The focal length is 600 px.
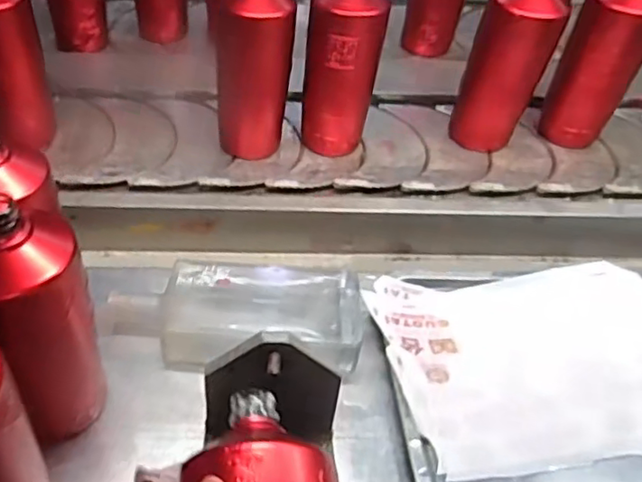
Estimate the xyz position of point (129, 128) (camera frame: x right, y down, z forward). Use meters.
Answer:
(-0.245, -0.143, 0.737)

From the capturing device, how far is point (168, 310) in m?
0.519

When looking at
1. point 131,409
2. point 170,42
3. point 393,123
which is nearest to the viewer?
point 131,409

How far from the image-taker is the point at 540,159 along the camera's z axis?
30.09 inches

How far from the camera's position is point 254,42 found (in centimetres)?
62.6

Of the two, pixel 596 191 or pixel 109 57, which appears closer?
pixel 596 191

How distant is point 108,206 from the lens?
0.620m

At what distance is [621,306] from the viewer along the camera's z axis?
62.0 cm

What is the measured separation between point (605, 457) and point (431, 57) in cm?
61.2

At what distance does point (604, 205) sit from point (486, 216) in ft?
0.451

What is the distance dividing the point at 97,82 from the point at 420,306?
0.548 m

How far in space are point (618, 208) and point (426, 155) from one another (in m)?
0.215

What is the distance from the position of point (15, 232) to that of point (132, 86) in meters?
0.515

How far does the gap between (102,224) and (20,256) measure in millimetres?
275

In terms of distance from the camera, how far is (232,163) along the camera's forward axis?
2.315ft

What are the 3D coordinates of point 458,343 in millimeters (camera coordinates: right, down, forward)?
(125, 95, 582)

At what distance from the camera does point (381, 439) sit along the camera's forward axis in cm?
49.5

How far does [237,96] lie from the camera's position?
66.3 centimetres

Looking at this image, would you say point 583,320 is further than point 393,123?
No

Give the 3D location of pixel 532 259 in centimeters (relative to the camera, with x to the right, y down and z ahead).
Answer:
(24.0, 2.0, 73.1)

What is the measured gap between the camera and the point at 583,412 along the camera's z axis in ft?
1.803

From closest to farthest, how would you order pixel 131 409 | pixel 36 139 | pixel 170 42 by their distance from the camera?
pixel 131 409 → pixel 36 139 → pixel 170 42

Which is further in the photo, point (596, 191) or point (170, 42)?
point (170, 42)
